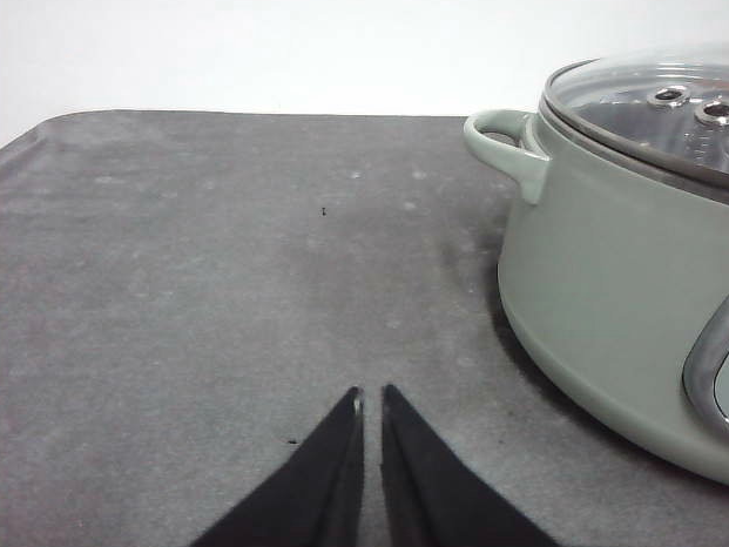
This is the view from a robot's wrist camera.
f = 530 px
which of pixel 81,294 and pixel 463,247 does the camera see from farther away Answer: pixel 463,247
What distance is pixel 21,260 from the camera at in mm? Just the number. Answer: 395
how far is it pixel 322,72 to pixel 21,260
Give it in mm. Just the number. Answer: 426
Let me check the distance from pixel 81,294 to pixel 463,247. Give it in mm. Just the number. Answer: 275
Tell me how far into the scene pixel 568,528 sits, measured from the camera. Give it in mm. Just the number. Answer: 224
